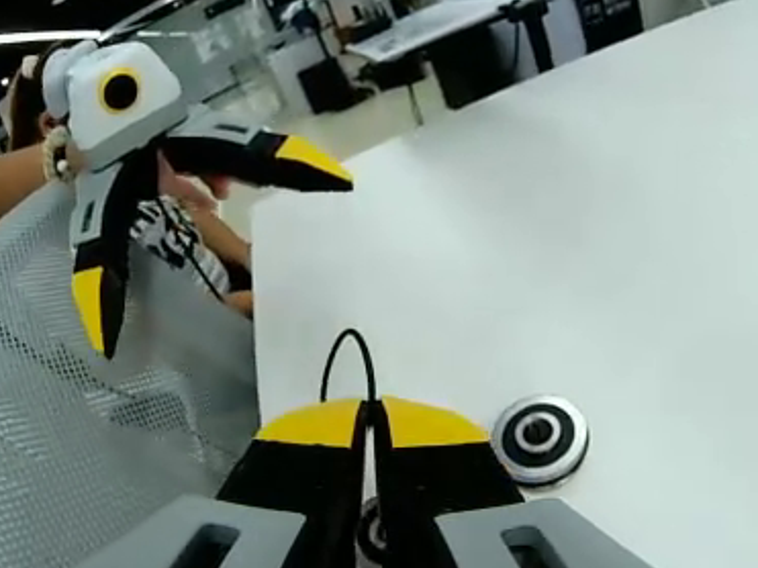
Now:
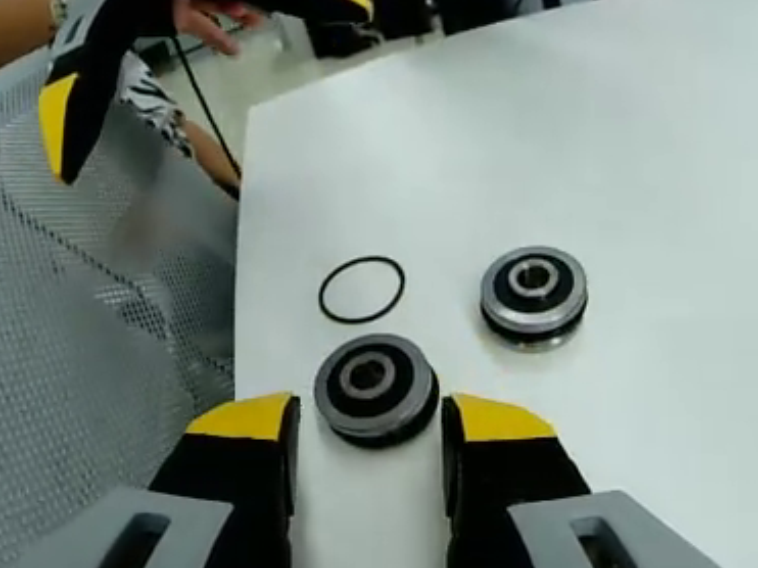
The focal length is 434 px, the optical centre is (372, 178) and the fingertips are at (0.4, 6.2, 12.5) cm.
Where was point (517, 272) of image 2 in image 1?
[523, 427]
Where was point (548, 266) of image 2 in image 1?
[550, 419]
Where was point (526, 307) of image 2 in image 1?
[534, 462]
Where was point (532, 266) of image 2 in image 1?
[536, 420]
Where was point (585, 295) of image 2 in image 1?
[586, 436]
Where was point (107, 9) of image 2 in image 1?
[113, 195]
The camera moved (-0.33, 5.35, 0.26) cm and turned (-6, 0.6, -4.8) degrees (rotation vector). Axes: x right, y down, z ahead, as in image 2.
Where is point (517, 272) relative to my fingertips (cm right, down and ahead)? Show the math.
In image 1: (523, 427)
Lens distortion: too large to triangulate
Depth: about 15.6 cm
Right of the camera: about 5.5 cm
Down from the camera: about 3.6 cm
From the fingertips = (right, down, depth) - fingertips = (5.5, 3.6, 15.6) - (0.4, 6.2, 12.5) = (5.1, -2.6, 3.1) cm
Would closing now pinch that exact spot? no
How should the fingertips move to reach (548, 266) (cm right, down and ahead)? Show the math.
In image 1: (550, 419)
Lens distortion: too large to triangulate
Depth: about 15.2 cm
Right of the camera: about 6.7 cm
Down from the camera: about 3.3 cm
From the fingertips = (right, down, depth) - fingertips = (6.7, 3.3, 15.2) - (0.4, 6.2, 12.5) = (6.3, -2.9, 2.7) cm
Would closing now pinch that exact spot? no
